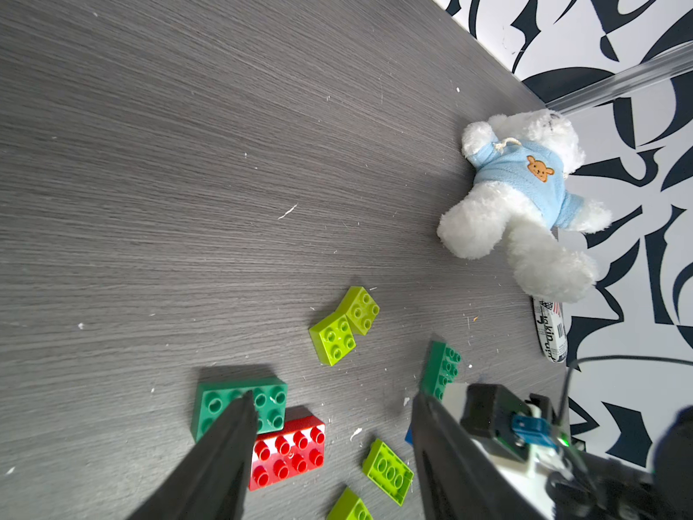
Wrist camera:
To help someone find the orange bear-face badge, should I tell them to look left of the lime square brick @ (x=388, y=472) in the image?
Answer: no
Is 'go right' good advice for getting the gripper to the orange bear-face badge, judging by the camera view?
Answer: yes
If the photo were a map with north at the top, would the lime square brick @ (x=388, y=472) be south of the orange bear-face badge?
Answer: yes
